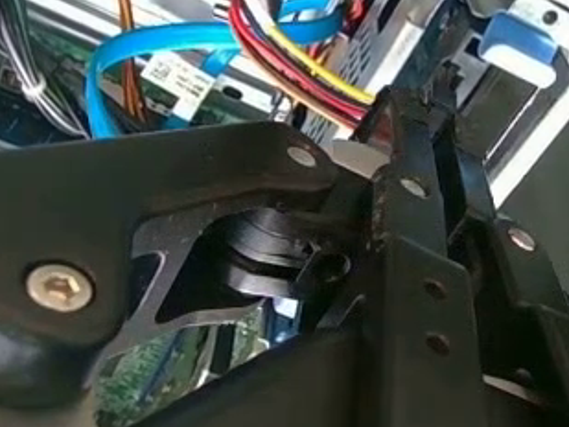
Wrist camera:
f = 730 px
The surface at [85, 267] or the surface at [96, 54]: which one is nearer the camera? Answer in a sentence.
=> Of the surface at [96, 54] and the surface at [85, 267], the one nearer the lens is the surface at [85, 267].
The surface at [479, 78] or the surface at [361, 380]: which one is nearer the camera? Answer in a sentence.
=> Of the surface at [361, 380] and the surface at [479, 78], the one nearer the lens is the surface at [361, 380].
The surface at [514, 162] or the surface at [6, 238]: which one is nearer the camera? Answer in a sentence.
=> Of the surface at [6, 238] and the surface at [514, 162], the one nearer the lens is the surface at [6, 238].
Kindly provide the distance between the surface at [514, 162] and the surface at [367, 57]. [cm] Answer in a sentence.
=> The actual distance between the surface at [514, 162] and the surface at [367, 57] is close to 4.8 cm.
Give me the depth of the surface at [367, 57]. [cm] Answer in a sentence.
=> As far as I can tell, the surface at [367, 57] is 19.0 cm from the camera.
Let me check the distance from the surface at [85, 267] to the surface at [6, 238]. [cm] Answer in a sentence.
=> A straight line from the surface at [85, 267] to the surface at [6, 238] would be 0.8 cm long.
